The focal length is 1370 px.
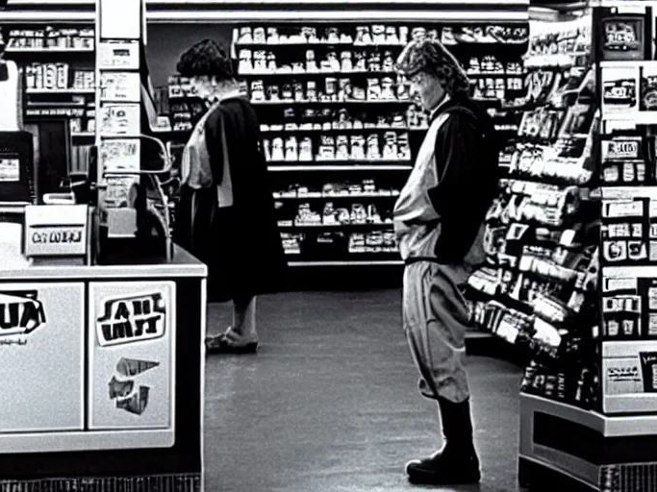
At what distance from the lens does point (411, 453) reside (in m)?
6.15

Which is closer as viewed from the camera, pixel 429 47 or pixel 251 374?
pixel 429 47

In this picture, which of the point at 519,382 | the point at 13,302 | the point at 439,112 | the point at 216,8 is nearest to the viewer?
the point at 13,302

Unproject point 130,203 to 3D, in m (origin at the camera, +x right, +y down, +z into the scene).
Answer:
(-0.79, -0.17, 5.47)

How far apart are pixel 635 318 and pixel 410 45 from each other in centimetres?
147

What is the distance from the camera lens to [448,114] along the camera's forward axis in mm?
5434

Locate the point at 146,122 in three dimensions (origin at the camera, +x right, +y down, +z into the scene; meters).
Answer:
(-0.85, -0.58, 6.40)

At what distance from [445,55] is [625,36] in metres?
0.82

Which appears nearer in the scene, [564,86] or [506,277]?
[564,86]

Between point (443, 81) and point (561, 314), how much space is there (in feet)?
3.47

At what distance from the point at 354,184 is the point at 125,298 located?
865 centimetres

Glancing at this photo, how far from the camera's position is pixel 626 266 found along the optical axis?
16.3ft

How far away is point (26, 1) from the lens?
12.8 metres

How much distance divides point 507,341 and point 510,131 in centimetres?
545

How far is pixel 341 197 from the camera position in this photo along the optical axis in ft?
43.7

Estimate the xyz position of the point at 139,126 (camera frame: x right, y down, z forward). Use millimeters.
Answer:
(-858, -545, 6237)

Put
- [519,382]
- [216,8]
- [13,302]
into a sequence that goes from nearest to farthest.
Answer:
[13,302] < [519,382] < [216,8]

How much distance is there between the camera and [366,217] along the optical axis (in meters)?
13.3

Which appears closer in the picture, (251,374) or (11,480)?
(11,480)

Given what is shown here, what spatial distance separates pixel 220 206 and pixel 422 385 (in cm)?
359

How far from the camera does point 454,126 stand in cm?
536

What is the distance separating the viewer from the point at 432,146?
544 cm

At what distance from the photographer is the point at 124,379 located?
15.6ft
